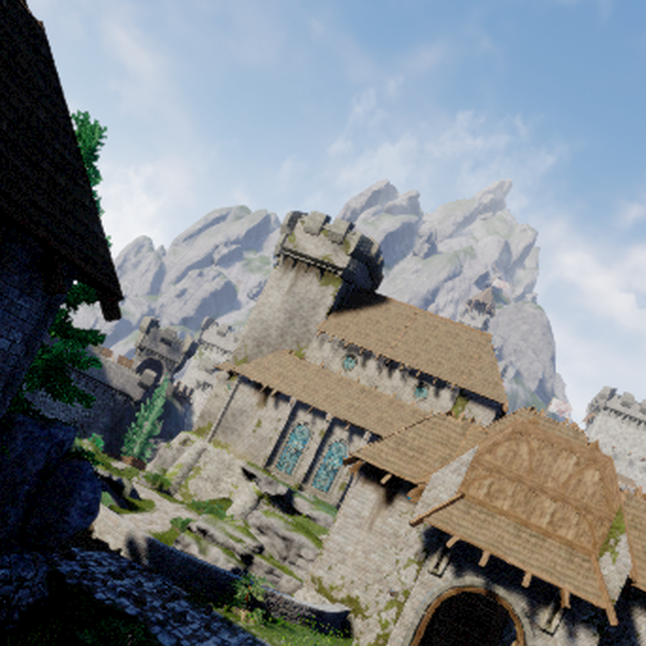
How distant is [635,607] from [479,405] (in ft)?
80.1

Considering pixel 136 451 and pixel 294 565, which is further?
pixel 136 451

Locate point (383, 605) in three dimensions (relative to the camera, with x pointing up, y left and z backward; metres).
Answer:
(-9.18, -1.95, -18.38)

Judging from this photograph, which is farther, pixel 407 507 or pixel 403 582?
pixel 407 507

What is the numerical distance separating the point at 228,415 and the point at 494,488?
2831cm

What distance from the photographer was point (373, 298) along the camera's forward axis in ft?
168

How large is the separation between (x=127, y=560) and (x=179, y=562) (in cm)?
164

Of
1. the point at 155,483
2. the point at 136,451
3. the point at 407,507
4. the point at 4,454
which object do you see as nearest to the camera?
the point at 4,454

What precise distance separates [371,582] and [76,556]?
11.7 meters

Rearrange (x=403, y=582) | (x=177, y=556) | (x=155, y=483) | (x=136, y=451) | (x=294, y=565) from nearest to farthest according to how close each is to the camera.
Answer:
(x=177, y=556), (x=403, y=582), (x=294, y=565), (x=155, y=483), (x=136, y=451)

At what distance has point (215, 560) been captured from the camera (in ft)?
83.0

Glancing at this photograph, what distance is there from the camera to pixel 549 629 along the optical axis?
17.1m

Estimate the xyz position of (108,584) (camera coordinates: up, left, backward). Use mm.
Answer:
(-6379, 5237, -13587)

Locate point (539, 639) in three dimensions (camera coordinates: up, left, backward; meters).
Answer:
(-9.59, -6.55, -17.21)

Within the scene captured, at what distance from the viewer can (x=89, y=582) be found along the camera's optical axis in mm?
13197

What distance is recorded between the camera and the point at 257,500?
36194mm

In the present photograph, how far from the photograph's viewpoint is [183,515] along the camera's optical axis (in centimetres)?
3471

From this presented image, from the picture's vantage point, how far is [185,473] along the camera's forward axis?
4226 centimetres

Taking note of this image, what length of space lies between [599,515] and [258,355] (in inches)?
1332

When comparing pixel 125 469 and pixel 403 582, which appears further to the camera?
pixel 125 469

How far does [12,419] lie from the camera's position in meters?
12.0

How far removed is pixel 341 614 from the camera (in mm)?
20354

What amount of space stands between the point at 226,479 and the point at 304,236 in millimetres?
20937
